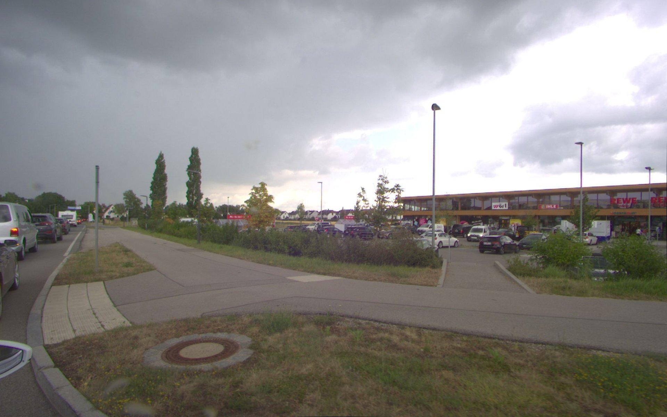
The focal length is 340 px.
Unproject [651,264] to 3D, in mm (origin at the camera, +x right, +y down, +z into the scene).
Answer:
(8362, 1247, 8966)

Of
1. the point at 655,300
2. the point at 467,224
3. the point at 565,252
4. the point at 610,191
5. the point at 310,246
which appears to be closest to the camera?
the point at 655,300

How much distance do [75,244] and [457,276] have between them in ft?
59.7

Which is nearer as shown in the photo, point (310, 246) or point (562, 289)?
point (562, 289)

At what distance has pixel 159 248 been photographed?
1654cm

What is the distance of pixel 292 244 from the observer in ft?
55.1

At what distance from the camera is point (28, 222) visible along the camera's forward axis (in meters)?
12.6

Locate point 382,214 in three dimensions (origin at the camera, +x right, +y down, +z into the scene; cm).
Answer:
(227, 1, 1593)

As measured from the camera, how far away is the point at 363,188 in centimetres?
1556

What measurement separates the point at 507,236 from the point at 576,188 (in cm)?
2505

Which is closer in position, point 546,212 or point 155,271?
point 155,271

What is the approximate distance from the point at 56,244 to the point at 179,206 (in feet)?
111

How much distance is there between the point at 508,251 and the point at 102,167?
29194 millimetres

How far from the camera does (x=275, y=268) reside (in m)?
10.1

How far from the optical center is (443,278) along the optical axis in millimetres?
8572

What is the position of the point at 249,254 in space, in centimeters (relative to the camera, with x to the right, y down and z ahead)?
(-324, 148, 1308)

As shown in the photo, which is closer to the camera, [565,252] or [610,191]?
[565,252]

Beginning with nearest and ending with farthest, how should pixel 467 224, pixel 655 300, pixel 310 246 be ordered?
pixel 655 300
pixel 310 246
pixel 467 224

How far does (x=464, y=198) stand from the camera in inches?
3140

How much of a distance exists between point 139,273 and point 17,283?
2.25 meters

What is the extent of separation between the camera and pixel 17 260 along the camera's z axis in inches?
270

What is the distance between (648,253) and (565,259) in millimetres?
2320

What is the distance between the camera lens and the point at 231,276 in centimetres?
846
